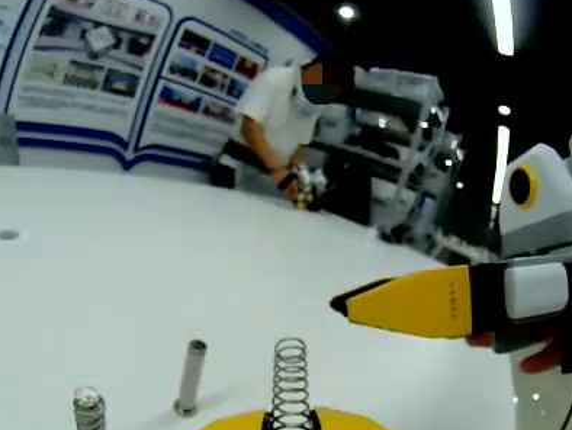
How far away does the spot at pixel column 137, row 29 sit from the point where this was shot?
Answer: ~1686 mm
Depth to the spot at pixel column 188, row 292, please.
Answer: ~338 mm
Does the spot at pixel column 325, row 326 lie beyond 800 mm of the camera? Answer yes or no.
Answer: no
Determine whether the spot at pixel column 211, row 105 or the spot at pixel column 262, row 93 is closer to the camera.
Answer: the spot at pixel column 262, row 93
